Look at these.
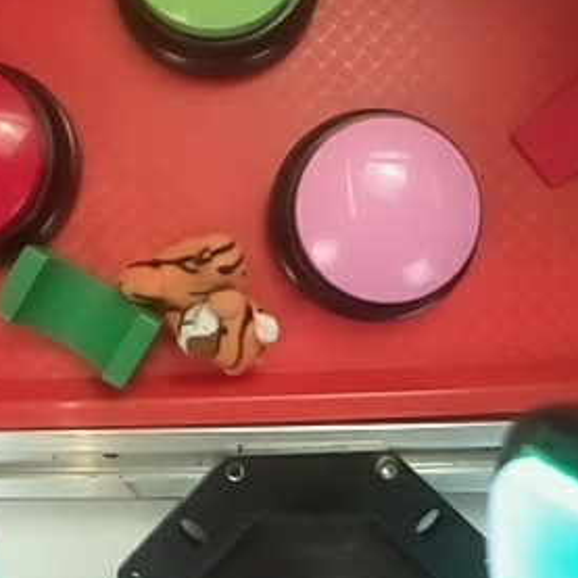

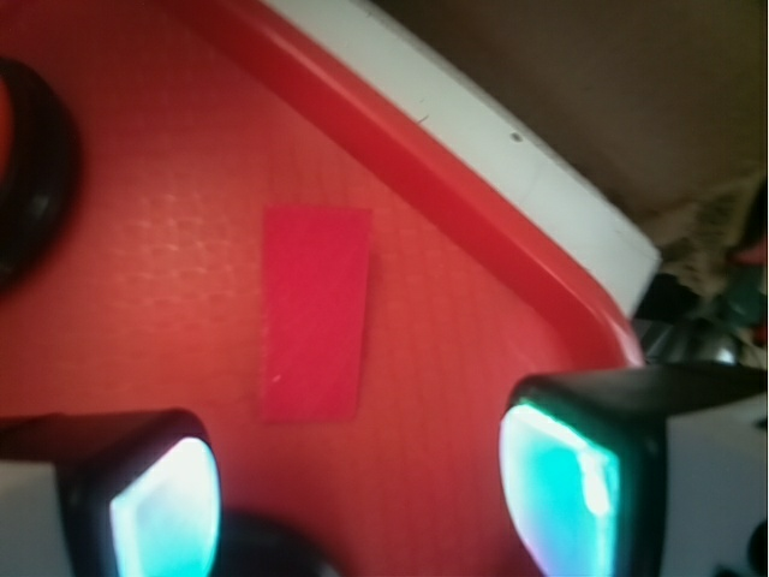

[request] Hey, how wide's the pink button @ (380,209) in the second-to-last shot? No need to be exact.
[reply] 81 mm.
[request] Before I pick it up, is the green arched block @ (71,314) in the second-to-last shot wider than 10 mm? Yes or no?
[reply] Yes.
